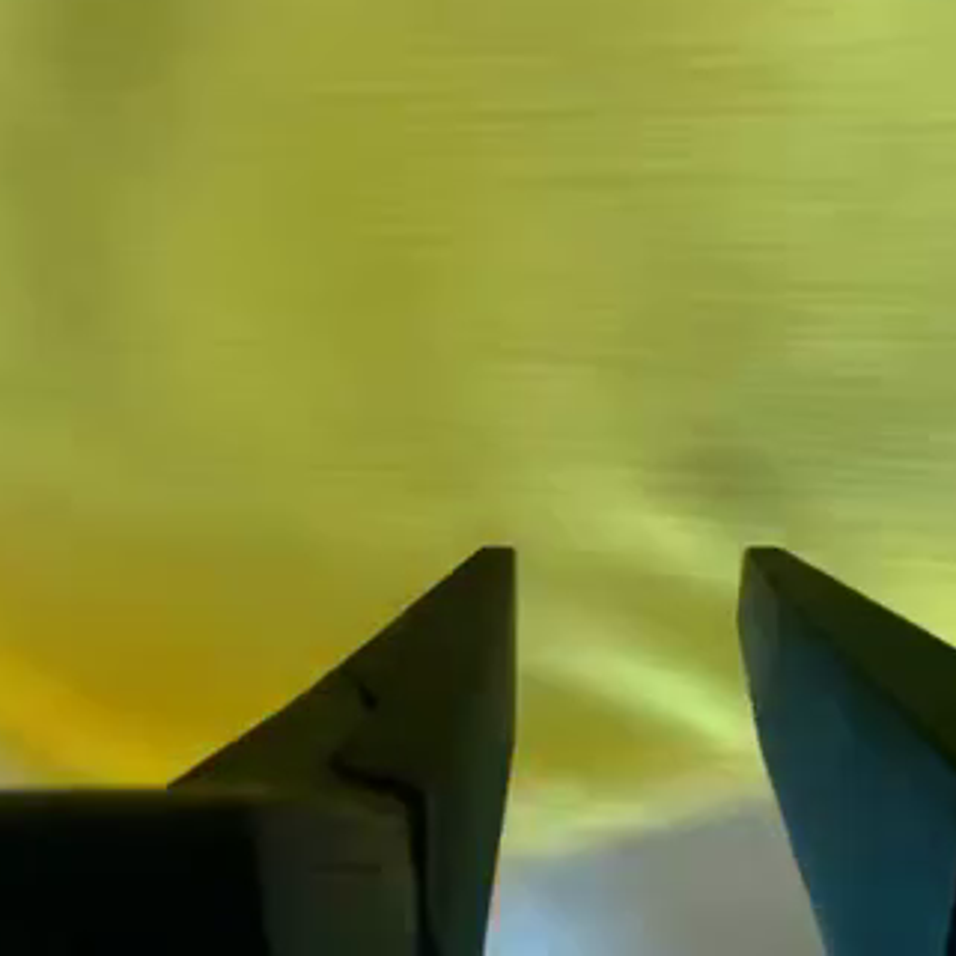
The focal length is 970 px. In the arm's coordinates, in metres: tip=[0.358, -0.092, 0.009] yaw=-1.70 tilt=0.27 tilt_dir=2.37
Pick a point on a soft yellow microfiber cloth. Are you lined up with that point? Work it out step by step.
Soft yellow microfiber cloth: at (239, 242)
Going straight down, the gripper lands at: (655, 509)
Gap right in the picture ≈ -0.050 m
Gap up in the picture ≈ 0.034 m
Picture right, in the arm's axes = (cos(yaw), sin(yaw)) = (cos(-1.70), sin(-1.70)) = (-0.129, -0.992)
Picture up, in the arm's axes = (-sin(yaw), cos(yaw)) = (0.992, -0.129)
Move = gap right × picture right + gap up × picture up = -0.050 × (-0.129, -0.992) + 0.034 × (0.992, -0.129) = (0.040, 0.045) m
New position = tip + move = (0.358, -0.092) + (0.040, 0.045) = (0.398, -0.047) m
Distance to move = √(0.040² + 0.045²) = 0.060 m
Lined up (within 0.02 m)? 0.060 ≥ 0.02, so no
